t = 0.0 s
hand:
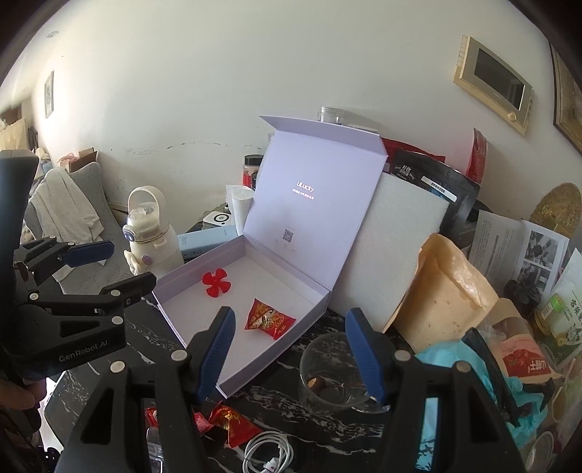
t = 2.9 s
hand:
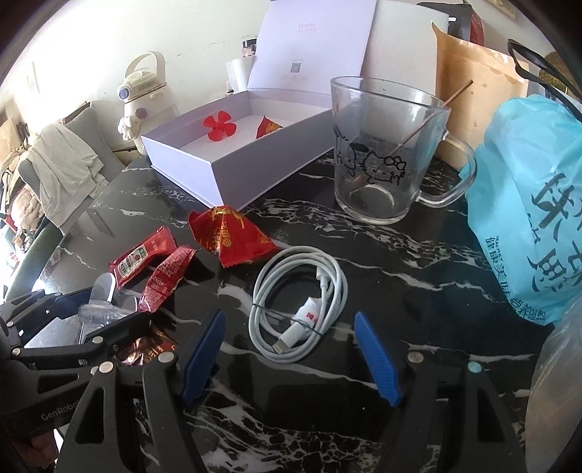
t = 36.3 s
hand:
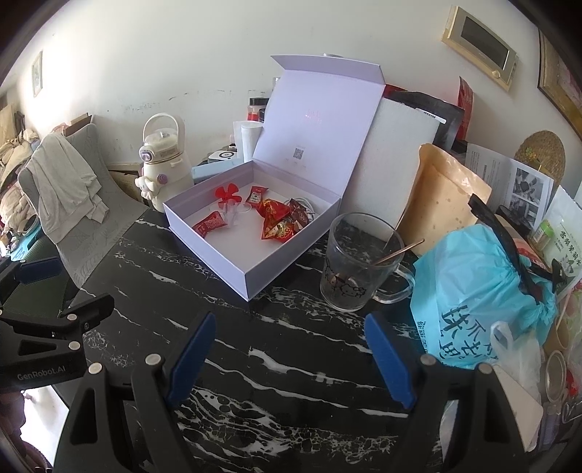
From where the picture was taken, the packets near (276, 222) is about 37 centimeters away.
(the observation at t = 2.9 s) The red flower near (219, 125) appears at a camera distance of 30 centimeters.
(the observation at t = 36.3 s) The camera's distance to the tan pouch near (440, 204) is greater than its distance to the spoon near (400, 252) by 6 centimeters.
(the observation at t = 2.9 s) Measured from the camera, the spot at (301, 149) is 22 centimeters away.
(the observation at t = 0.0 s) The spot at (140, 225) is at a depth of 31 centimeters.
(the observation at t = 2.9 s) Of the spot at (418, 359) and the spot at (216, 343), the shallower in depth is the spot at (418, 359).
